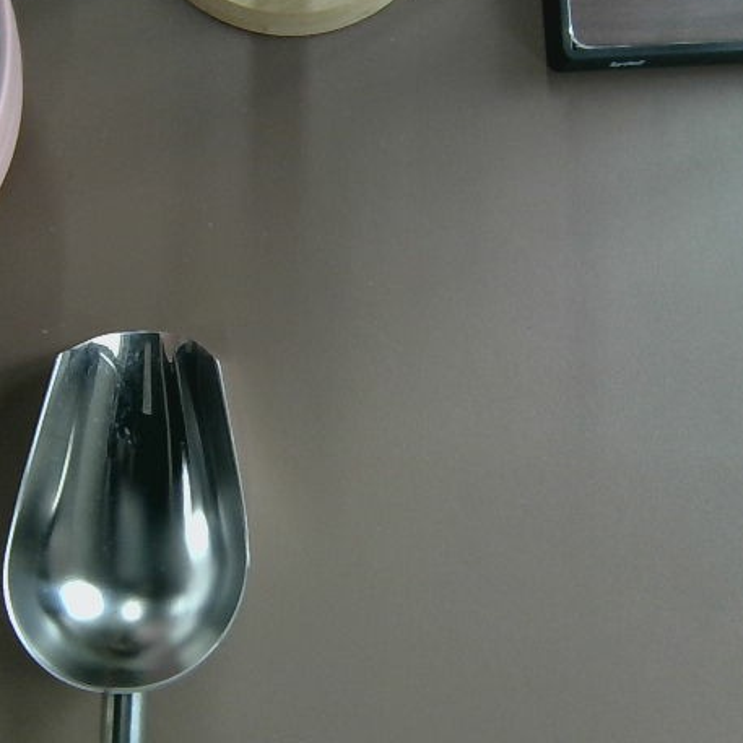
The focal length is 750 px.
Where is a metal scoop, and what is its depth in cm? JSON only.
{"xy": [127, 547], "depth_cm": 30.8}
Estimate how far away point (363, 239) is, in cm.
34.6
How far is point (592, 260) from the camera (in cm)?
35.1
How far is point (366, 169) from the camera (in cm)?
34.7
